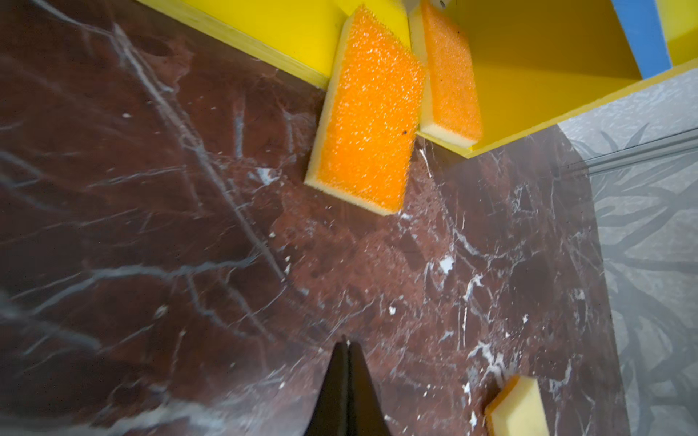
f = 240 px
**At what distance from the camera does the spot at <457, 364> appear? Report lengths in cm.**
21.1 cm

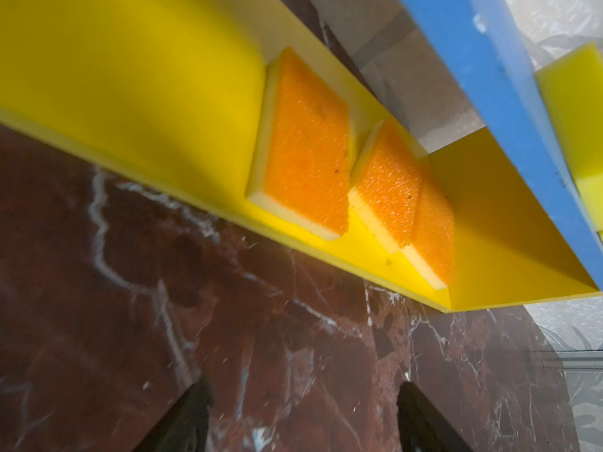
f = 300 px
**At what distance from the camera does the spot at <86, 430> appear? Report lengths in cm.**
11.1 cm

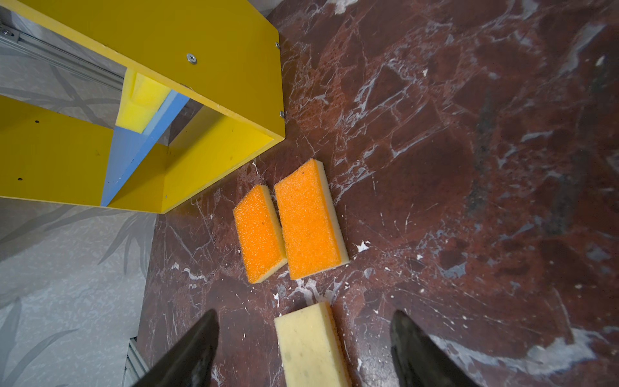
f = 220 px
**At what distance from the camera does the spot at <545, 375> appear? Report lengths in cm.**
12.9 cm

